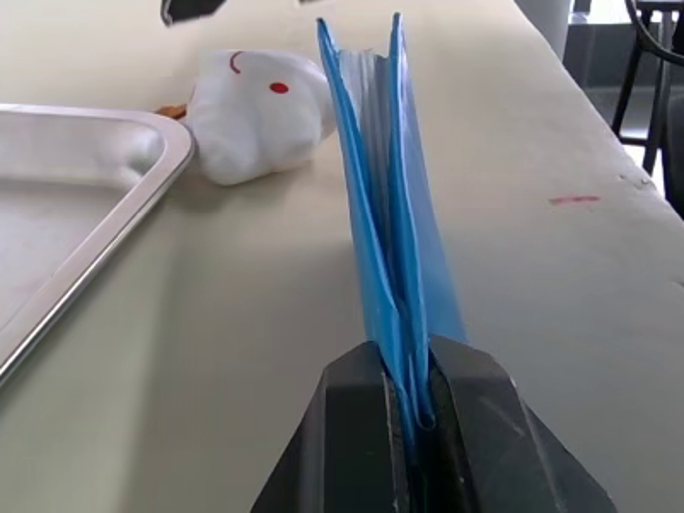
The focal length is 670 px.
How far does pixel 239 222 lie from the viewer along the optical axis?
0.279 metres

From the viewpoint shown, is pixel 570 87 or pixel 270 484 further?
pixel 570 87

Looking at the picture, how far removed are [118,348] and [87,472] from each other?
0.163 ft

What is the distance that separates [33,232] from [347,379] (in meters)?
0.235

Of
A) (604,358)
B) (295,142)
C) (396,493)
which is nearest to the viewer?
(396,493)

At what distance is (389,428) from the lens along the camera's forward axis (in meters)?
0.070

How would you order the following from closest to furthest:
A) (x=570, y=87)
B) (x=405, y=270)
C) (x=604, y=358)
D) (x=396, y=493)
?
(x=396, y=493) → (x=405, y=270) → (x=604, y=358) → (x=570, y=87)

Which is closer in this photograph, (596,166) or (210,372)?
(210,372)

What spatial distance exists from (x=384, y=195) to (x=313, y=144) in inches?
7.09

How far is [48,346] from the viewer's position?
217 mm

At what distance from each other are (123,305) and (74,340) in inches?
0.86

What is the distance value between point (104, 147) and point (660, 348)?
0.237m

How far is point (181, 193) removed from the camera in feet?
0.981

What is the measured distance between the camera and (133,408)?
0.197 metres

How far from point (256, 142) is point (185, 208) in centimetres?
4.3

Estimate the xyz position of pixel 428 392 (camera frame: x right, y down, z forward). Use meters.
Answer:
(0.011, 0.017, 0.080)

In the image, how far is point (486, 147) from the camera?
331mm

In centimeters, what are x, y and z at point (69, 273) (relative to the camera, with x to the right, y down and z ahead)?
(-8.6, 0.6, 21.1)

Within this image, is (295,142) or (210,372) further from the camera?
(295,142)

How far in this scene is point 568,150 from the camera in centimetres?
32.1

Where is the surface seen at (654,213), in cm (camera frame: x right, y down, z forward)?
(12.4, -1.7, 26.8)

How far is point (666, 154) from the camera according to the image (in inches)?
43.55

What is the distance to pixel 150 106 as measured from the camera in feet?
1.271
